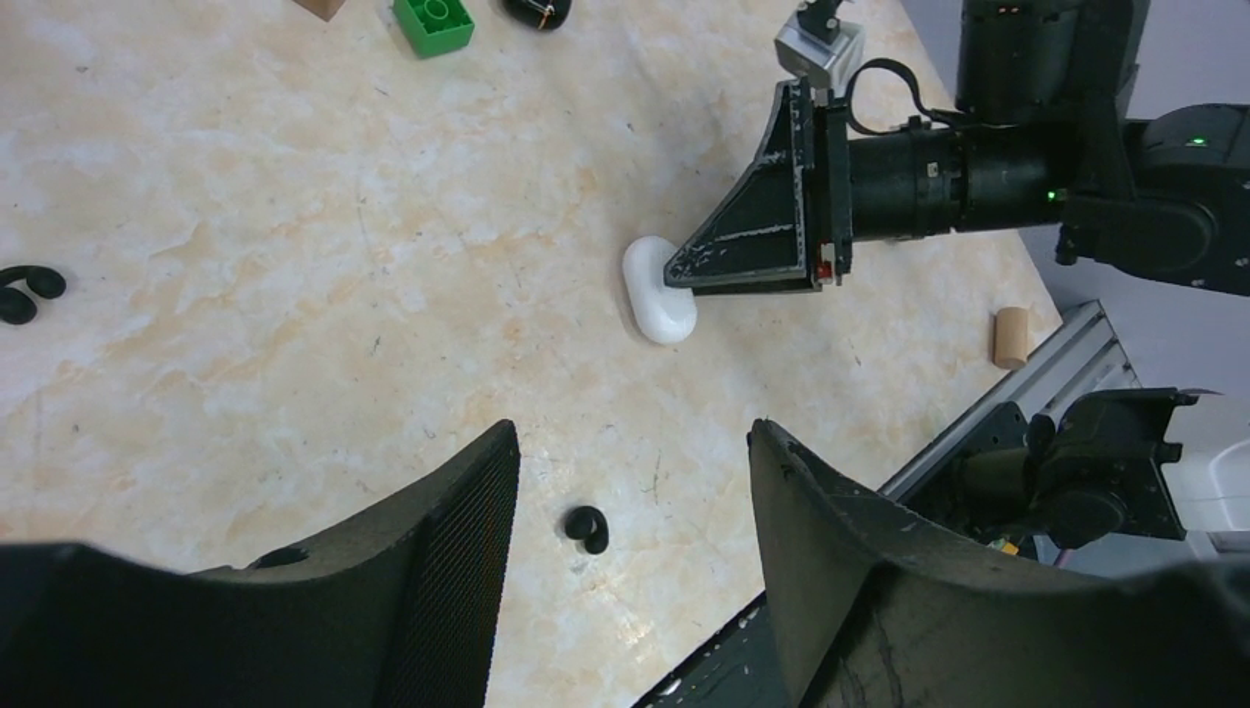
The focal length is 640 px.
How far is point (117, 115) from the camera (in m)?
0.290
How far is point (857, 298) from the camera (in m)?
0.492
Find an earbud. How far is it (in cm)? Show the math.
Location: (584, 522)
Edge pixels: (569, 512), (607, 542)
Span in pixels = √((607 - 569)² + (542 - 512)²) = 48 px
Real span ≈ 2.6 cm
Depth = focal length · real span / span in pixels = 640 · 2.6 / 48 = 34.7 cm
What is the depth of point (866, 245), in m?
0.511
